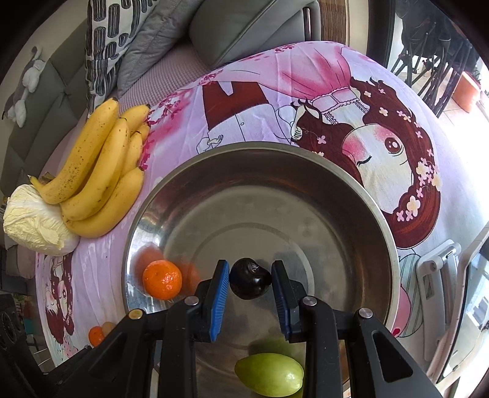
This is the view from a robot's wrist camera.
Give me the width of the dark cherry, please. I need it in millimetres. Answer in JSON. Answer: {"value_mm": 28}
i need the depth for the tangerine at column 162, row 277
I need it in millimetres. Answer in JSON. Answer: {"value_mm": 143}
